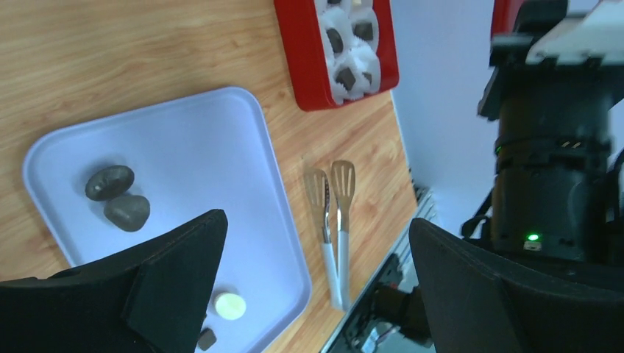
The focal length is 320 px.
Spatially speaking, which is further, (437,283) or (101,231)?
(101,231)

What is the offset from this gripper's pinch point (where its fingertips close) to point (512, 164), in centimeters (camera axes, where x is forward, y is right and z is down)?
(3.7, 11.6, -2.8)

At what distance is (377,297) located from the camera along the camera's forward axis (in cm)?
57.7

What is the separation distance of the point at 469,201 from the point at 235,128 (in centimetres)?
59.7

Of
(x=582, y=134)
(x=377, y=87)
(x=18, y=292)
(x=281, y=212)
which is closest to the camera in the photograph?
(x=18, y=292)

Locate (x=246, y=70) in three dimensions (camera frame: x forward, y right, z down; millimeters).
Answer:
(364, -82, -126)

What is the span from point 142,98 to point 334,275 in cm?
34.1

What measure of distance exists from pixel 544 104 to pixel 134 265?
21.3cm

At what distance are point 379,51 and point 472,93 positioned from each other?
0.21 metres

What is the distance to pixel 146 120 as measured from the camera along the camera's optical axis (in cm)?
28.4

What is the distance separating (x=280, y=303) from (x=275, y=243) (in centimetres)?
8.4

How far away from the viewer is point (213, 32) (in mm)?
331

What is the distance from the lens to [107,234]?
0.27 meters

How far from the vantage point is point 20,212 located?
0.23m

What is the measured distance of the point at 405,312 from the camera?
53.3 cm

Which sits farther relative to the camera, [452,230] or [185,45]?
[452,230]

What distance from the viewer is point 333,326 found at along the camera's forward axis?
1.692ft

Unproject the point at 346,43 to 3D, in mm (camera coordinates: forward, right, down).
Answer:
(464, 42, -200)

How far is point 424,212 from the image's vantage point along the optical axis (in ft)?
2.50

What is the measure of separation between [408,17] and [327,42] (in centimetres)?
25.8

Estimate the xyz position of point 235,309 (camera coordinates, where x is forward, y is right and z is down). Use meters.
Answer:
(0.346, -0.090, 0.142)

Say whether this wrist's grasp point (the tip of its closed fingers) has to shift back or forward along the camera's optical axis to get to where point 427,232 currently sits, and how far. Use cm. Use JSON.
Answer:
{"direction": "back", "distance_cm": 2.7}

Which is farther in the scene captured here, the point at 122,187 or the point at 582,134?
the point at 122,187

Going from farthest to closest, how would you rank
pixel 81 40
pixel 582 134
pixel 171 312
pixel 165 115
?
pixel 165 115 > pixel 81 40 > pixel 582 134 > pixel 171 312

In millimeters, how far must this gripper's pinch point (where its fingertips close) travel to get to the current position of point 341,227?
347

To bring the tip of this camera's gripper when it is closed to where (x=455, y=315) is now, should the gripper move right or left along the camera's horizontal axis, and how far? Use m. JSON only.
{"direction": "right", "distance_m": 0.043}

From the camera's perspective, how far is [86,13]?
0.25 m
